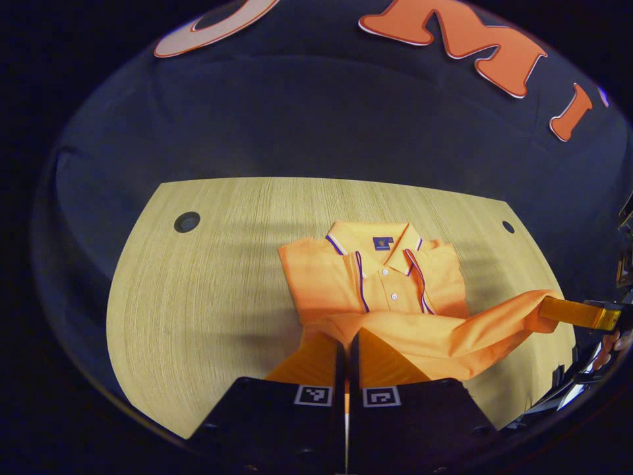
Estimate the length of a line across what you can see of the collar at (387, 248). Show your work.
Physical size: about 15.9 cm
Edges: (333, 247), (418, 250)
Apparent size = sqrt((418 - 333)^2 + (250 - 247)^2) = 85 px
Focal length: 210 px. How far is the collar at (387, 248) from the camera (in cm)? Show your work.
Distance = focal length * physical size / apparent size = 210 * 15.9 / 85 = 39.3 cm
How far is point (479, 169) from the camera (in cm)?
47.7
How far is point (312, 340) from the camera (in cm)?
12.2
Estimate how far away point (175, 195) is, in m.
0.359
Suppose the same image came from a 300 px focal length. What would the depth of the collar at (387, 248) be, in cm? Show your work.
Distance = focal length * physical size / apparent size = 300 * 15.9 / 85 = 56.1 cm
